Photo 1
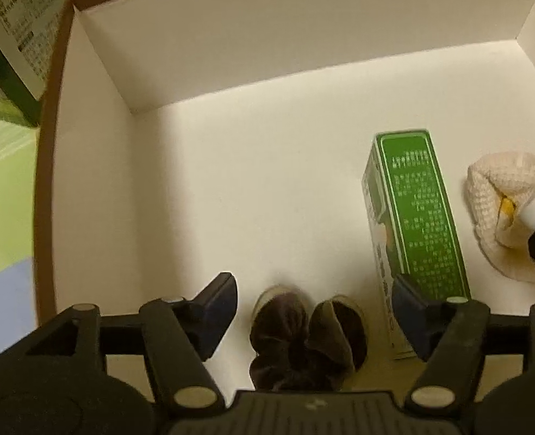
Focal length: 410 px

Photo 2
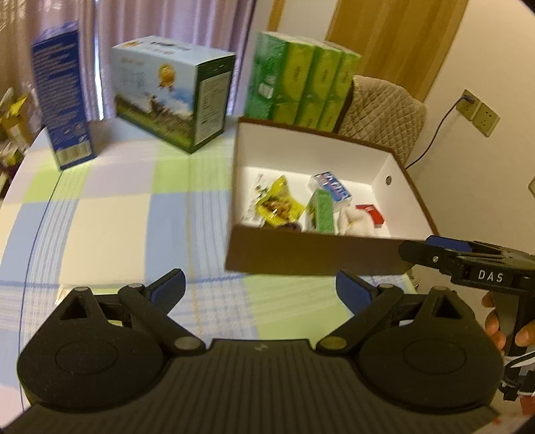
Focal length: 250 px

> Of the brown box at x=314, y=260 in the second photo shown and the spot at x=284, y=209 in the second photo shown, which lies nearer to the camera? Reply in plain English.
Closer: the brown box at x=314, y=260 in the second photo shown
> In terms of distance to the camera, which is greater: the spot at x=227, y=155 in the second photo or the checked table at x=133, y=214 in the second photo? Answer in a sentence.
The spot at x=227, y=155 in the second photo lies farther out.
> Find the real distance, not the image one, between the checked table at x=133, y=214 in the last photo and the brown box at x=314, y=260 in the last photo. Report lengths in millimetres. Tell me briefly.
Around 302 mm, point to point.
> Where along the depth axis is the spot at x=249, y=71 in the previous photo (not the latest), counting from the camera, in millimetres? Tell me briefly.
Maybe 278 mm.
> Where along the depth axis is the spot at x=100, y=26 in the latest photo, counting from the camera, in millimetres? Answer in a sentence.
I'd say 806 mm.
